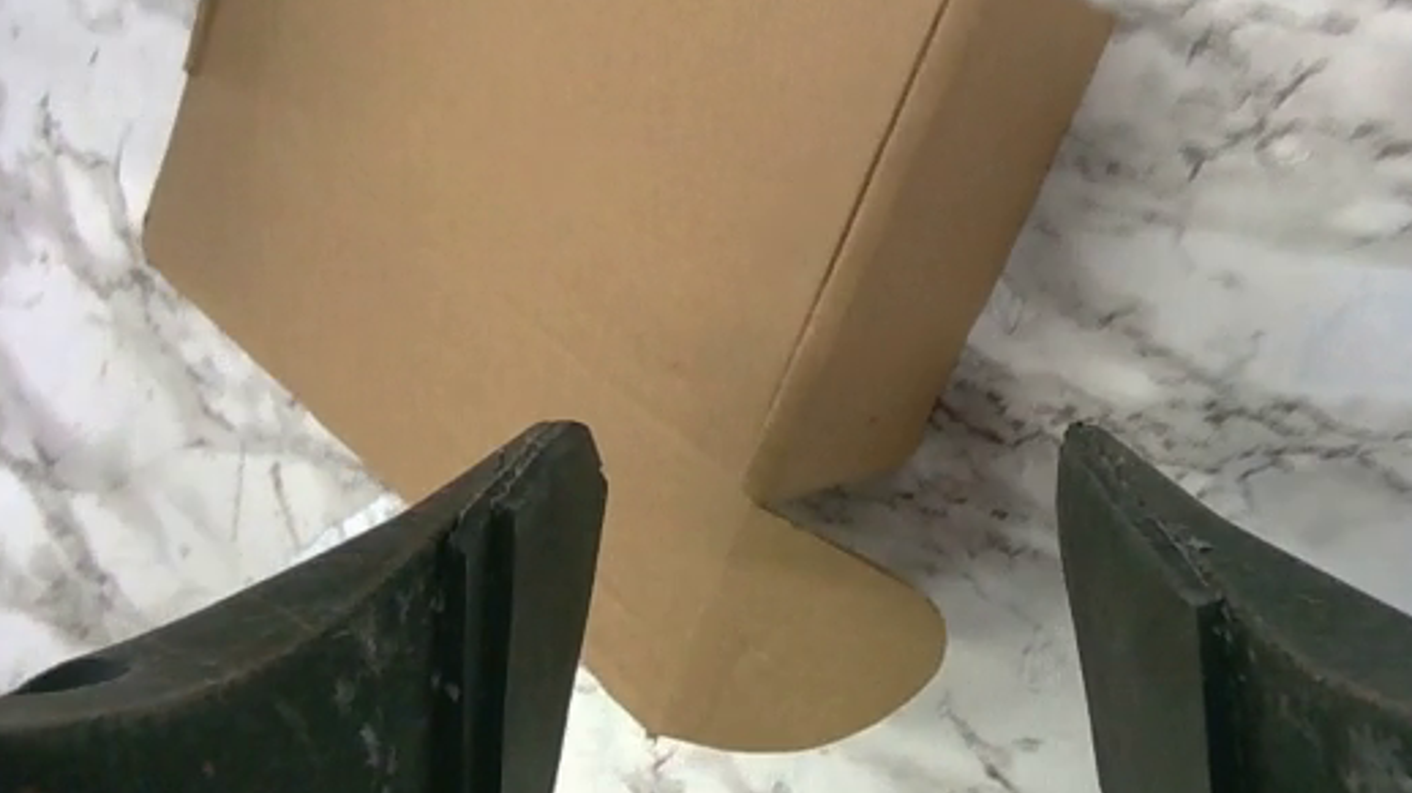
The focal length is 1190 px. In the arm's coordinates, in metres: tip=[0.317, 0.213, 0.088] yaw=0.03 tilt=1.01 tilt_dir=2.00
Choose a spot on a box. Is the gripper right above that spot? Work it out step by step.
Box: pixel (631, 88)
Spot straight below the gripper: (1060, 408)
Offset right in the picture: about -0.052 m
Offset up in the picture: about 0.055 m
Picture right, in the arm's axes = (cos(yaw), sin(yaw)) = (cos(0.03), sin(0.03)) = (1.000, 0.030)
Picture up, in the arm's axes = (-sin(yaw), cos(yaw)) = (-0.030, 1.000)
Move = offset right * picture right + offset up * picture up = -0.052 * (1.000, 0.030) + 0.055 * (-0.030, 1.000) = (-0.054, 0.053) m
Target = tip + move = (0.317, 0.213) + (-0.054, 0.053) = (0.263, 0.266) m
Length of the move = sqrt((-0.054)^2 + 0.053^2) = 0.076 m
Lined up (within 0.02 m)? 0.076 >= 0.02, so no
